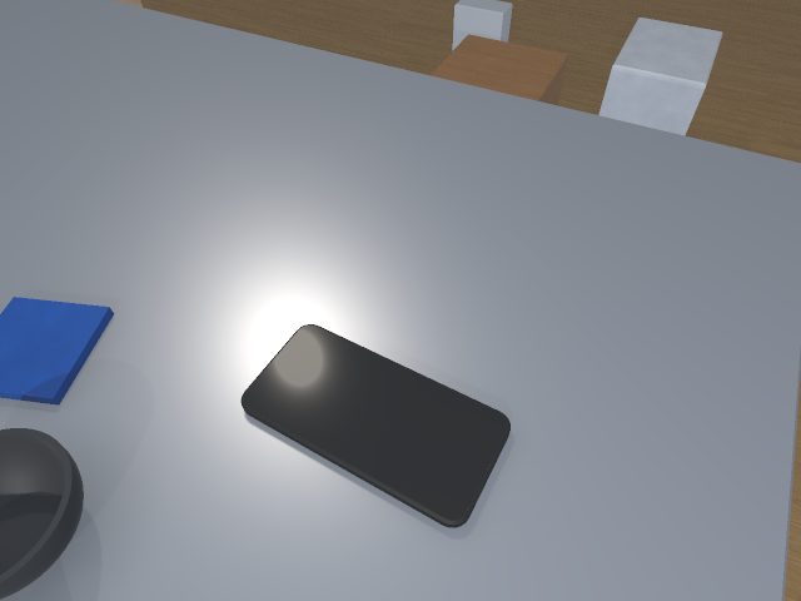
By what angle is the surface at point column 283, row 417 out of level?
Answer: 0°
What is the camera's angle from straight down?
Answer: 40°
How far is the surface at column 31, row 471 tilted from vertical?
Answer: 36°
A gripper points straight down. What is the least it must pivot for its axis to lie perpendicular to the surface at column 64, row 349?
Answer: 0°
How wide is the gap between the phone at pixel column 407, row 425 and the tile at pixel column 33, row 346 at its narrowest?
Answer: 4.4 inches
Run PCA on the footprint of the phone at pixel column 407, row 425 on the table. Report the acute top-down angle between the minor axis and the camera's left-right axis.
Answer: 58°
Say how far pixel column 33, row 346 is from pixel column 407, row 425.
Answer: 9.8 inches
